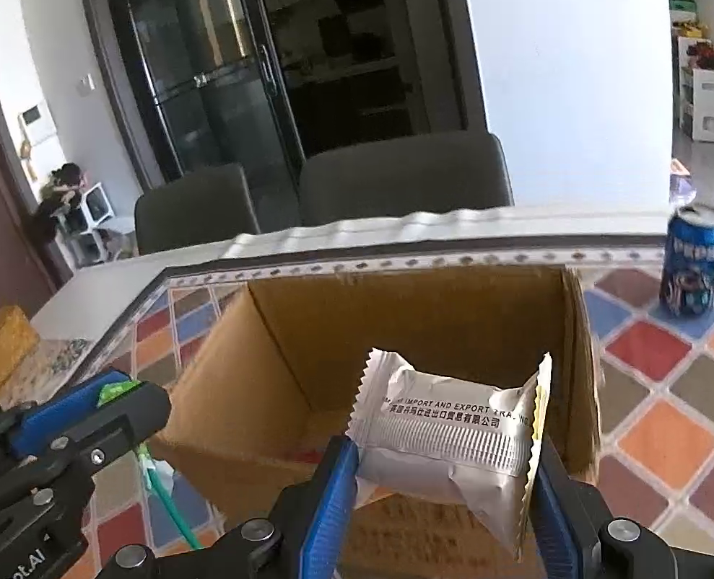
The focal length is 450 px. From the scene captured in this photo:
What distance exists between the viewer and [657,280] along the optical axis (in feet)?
1.39

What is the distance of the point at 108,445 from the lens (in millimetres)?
123

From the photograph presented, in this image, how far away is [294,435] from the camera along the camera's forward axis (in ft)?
1.21

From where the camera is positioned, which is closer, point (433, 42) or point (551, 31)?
point (551, 31)

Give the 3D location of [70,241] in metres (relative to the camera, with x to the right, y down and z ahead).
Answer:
(-1.551, -0.284, 2.021)

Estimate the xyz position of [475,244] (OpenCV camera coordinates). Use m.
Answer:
(0.159, -0.063, 0.590)

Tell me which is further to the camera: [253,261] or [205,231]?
[205,231]

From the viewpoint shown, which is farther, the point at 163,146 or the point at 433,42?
the point at 163,146

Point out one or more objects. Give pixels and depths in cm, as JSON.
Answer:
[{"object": "silver snack packet", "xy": [455, 432], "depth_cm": 9.9}, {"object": "blue Pepsi can", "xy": [693, 264], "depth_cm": 32.5}, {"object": "cardboard box", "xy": [281, 363], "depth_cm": 36.5}]

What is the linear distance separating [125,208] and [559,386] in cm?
226.1

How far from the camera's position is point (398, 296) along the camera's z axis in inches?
11.54

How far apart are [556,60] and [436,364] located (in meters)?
1.19

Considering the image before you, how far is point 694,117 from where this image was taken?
2.44m

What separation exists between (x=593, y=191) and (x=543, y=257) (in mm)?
978

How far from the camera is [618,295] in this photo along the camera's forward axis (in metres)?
0.42

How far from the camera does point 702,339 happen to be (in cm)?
33.3

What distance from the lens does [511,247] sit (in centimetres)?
56.0
